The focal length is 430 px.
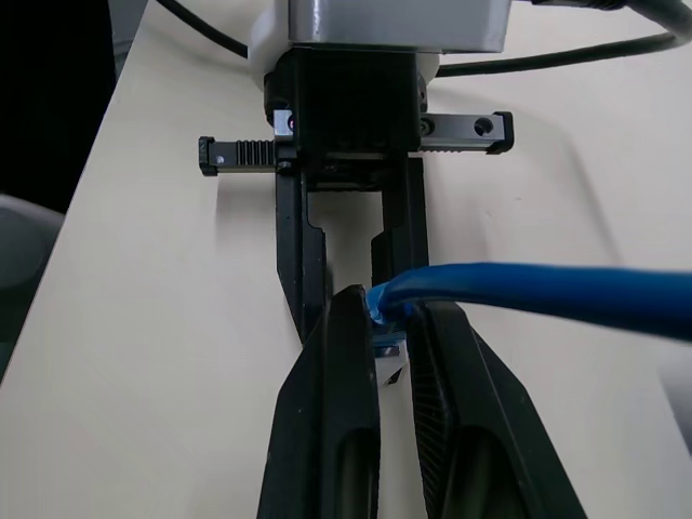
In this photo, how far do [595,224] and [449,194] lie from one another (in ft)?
0.22

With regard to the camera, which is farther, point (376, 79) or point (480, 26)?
point (376, 79)

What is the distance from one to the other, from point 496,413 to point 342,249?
0.358ft

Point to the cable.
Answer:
(541,291)

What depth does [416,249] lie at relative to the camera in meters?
0.14

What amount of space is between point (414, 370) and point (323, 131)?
0.07 metres

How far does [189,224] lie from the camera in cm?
15.8

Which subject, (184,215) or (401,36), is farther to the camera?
(184,215)

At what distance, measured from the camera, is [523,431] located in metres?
0.06

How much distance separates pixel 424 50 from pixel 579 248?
0.434 feet

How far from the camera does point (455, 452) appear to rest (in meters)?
0.06

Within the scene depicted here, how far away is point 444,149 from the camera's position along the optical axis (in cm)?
14.5

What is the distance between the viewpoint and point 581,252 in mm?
177

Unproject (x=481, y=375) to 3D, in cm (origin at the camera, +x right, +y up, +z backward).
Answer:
(2.2, -1.8, -6.6)

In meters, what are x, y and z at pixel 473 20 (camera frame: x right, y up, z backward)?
(0.024, 0.044, -0.078)

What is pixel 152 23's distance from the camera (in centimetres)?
19.8

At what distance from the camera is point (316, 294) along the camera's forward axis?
12.8 cm

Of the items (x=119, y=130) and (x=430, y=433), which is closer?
(x=430, y=433)
